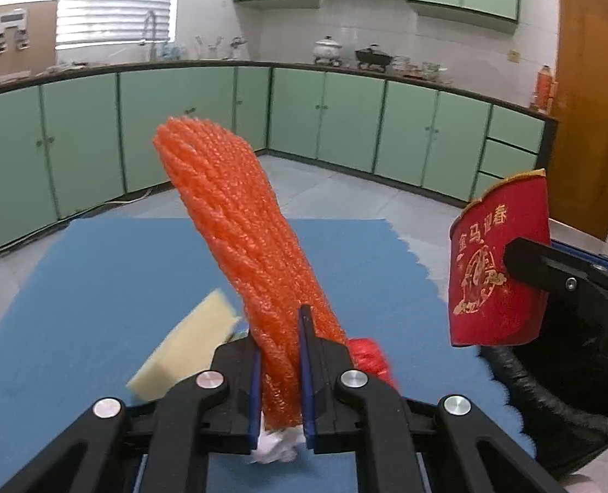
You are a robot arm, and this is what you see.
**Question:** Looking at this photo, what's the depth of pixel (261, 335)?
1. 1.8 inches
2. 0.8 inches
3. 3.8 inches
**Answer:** 3

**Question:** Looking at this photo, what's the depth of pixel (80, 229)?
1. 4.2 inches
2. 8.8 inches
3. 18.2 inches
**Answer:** 3

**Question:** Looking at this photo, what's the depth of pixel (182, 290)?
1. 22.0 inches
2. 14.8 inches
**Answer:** 2

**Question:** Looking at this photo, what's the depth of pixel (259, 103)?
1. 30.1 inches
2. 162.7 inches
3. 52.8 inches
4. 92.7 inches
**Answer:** 4

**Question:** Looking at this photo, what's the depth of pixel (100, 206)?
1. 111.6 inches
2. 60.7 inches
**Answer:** 2

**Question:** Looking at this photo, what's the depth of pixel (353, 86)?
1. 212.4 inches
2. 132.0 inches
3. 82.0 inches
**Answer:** 3

